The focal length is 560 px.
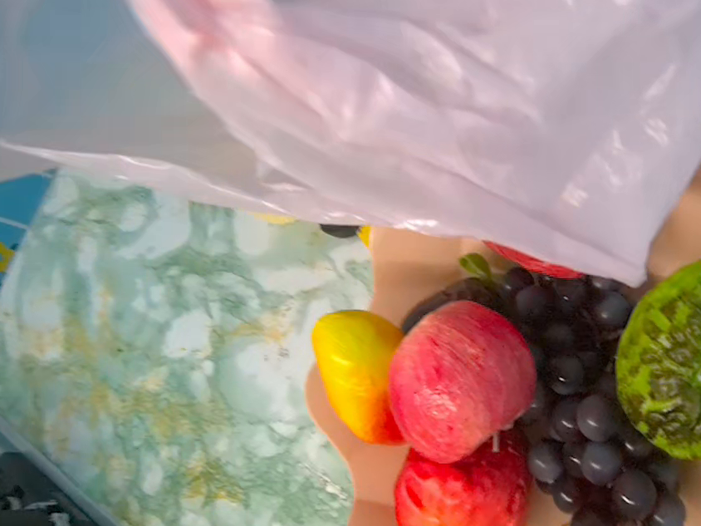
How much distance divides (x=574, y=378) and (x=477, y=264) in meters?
0.09

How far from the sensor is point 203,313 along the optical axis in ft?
1.62

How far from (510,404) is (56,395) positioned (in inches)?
18.63

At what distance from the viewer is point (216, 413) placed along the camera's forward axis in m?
0.46

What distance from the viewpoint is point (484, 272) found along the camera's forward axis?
29.0 cm

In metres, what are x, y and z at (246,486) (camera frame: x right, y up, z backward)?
(-0.065, -0.144, -0.418)

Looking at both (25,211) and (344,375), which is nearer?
(344,375)

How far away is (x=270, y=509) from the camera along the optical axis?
0.40 meters

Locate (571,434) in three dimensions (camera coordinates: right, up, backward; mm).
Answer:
(93, -69, -220)

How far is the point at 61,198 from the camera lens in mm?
660

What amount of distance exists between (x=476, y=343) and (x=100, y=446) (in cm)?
40.1

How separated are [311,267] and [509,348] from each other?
0.24 metres

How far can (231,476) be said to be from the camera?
0.43m

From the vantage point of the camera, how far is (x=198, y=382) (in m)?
0.48

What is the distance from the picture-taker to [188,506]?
44.6 centimetres

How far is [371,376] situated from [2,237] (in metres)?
0.61

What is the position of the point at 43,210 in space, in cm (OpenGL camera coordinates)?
(-27.1, 4.2, -67.3)

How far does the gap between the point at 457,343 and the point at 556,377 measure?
0.06 metres

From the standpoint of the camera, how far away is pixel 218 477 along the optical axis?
436 millimetres
